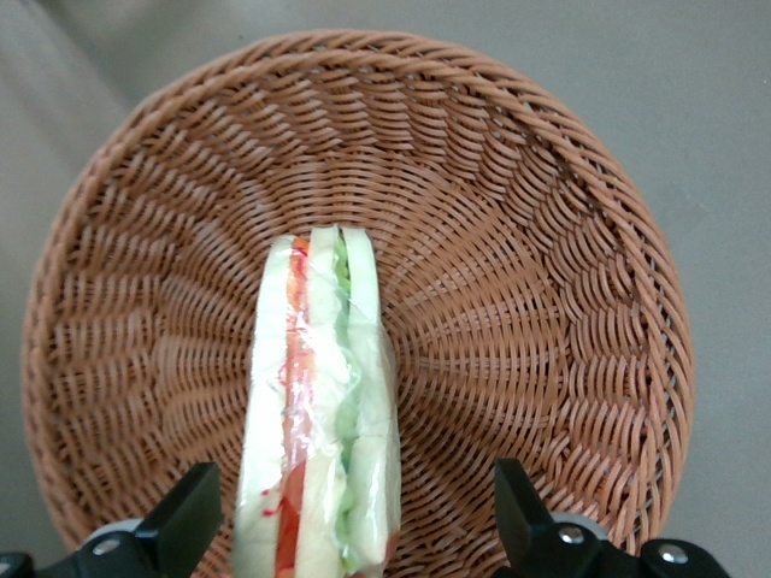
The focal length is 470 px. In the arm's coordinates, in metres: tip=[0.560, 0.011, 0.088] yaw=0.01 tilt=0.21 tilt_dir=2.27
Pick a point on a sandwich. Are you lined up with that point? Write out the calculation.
Sandwich: at (319, 411)
Where the gripper would land: (354, 445)
Offset right in the image ≈ -0.009 m
Offset up in the image ≈ 0.015 m
Image right, in the arm's axes = (cos(yaw), sin(yaw)) = (cos(0.01), sin(0.01)) = (1.000, 0.010)
Image up, in the arm's axes = (-sin(yaw), cos(yaw)) = (-0.010, 1.000)
Move = offset right × image right + offset up × image up = -0.009 × (1.000, 0.010) + 0.015 × (-0.010, 1.000) = (-0.009, 0.015) m
Goal = tip + move = (0.560, 0.011) + (-0.009, 0.015) = (0.551, 0.026) m
Length of the move = √((-0.009)² + 0.015²) = 0.017 m
Lined up (within 0.02 m)? 0.017 < 0.02, so yes
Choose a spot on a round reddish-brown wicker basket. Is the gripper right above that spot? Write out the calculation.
Round reddish-brown wicker basket: at (542, 276)
Where the gripper would land: (354, 445)
Offset right in the image ≈ 0.079 m
Offset up in the image ≈ 0.061 m
Image right, in the arm's axes = (cos(yaw), sin(yaw)) = (cos(0.01), sin(0.01)) = (1.000, 0.010)
Image up, in the arm's axes = (-sin(yaw), cos(yaw)) = (-0.010, 1.000)
Move = offset right × image right + offset up × image up = 0.079 × (1.000, 0.010) + 0.061 × (-0.010, 1.000) = (0.078, 0.062) m
Goal = tip + move = (0.560, 0.011) + (0.078, 0.062) = (0.638, 0.073) m
Length of the move = √(0.078² + 0.062²) = 0.100 m
Lined up (within 0.02 m)? 0.100 ≥ 0.02, so no
